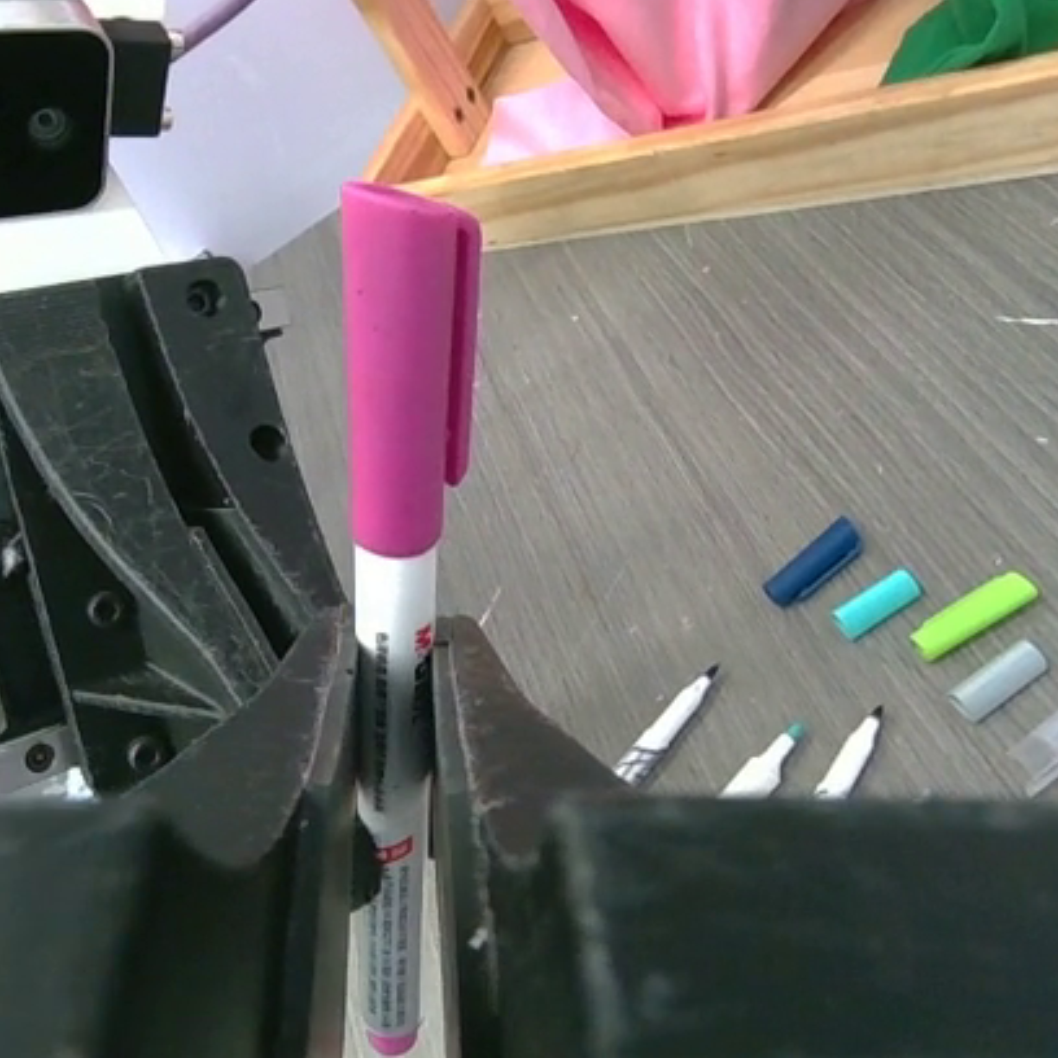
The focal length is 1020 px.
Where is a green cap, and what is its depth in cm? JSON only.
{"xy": [1004, 595], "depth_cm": 34.3}
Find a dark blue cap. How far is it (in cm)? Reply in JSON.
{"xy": [836, 543], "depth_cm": 38.7}
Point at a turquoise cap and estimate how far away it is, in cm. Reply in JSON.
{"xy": [888, 595], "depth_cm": 36.6}
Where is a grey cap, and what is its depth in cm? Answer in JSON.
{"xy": [1004, 678], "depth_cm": 32.9}
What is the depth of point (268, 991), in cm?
5.8
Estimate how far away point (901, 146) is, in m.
0.46
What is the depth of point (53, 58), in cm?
18.6
